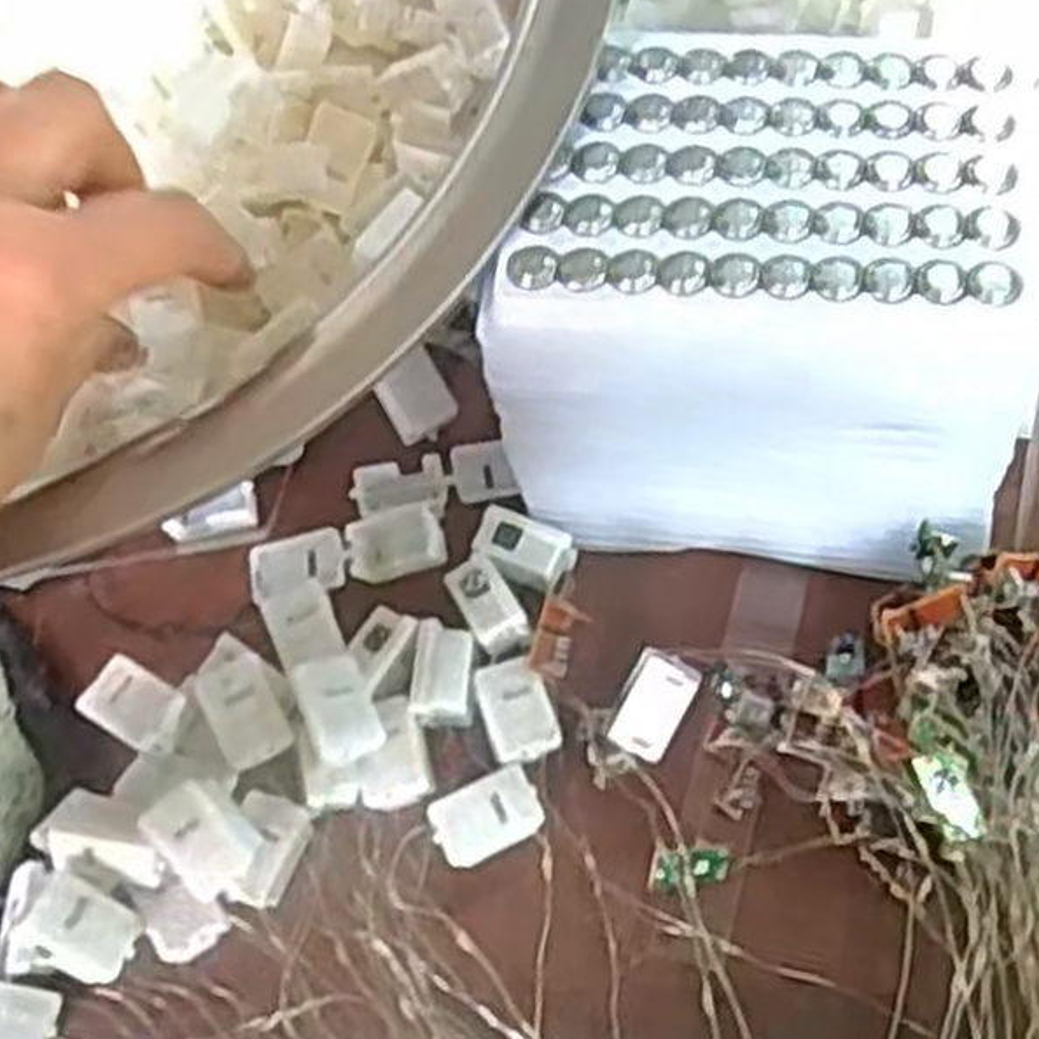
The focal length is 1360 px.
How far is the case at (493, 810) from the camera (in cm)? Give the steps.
Endpoints: (433, 842), (537, 791)
Actual size: about 3.0 cm
Size in the image = sqrt((537 - 433)^2 + (842 - 791)^2) = 116 px
Distance from the camera = focal length * actual size / size in the image = 1360 * 3.0 / 116 = 35.2 cm
